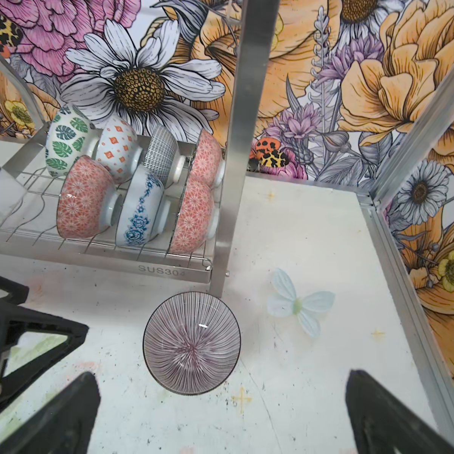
Exercise: find the lateral displacement from the fingertips to the green leaf-print bowl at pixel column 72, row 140. Answer in inches. Round it. Count right as positive. -> -9
Tell me the distance between the camera and the green leaf-print bowl. Answer in inches. Round it. -> 16
